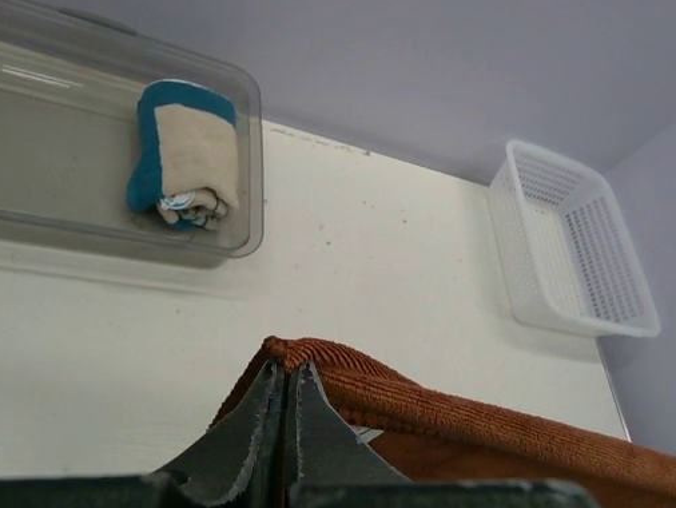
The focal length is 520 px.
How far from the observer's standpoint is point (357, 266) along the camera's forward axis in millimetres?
763

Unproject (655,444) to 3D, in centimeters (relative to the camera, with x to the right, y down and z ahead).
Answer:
(53.4, 32.1, 87.1)

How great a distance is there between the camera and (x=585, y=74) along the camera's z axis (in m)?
0.823

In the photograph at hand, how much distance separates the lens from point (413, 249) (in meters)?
0.835

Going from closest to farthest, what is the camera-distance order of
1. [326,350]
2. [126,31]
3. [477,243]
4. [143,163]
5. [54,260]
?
[326,350], [54,260], [143,163], [126,31], [477,243]

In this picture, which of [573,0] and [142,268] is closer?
[142,268]

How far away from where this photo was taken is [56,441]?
0.480 meters

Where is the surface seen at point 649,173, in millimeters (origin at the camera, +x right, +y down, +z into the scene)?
(571, -147, 972)

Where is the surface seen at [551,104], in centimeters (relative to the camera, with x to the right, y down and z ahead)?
(34.9, -24.3, 87.2)

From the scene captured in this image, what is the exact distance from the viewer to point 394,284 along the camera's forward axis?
78.0 centimetres

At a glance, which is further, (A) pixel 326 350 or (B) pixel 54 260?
(B) pixel 54 260

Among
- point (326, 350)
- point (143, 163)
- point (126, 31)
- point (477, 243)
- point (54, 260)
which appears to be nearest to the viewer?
point (326, 350)

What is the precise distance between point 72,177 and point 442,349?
0.546m

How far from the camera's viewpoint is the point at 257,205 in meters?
0.637

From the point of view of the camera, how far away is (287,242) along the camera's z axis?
0.726 meters

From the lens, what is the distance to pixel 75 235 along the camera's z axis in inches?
22.90

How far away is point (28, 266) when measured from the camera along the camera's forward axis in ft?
1.796

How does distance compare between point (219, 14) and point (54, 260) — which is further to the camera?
point (219, 14)

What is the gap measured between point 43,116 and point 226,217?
0.858 feet

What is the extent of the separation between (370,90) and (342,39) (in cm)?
10.3

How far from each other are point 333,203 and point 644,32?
50.8 centimetres

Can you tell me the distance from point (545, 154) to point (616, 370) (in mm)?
416

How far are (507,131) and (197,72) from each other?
20.71 inches
